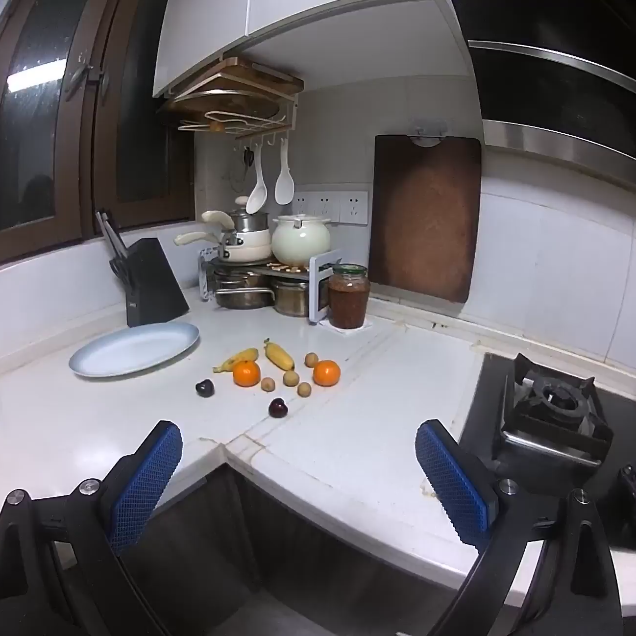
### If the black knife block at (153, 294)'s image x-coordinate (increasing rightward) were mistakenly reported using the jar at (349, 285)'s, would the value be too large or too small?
Too large.

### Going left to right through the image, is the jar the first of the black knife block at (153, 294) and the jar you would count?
No.

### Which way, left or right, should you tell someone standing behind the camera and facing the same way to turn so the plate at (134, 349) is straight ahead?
Left.

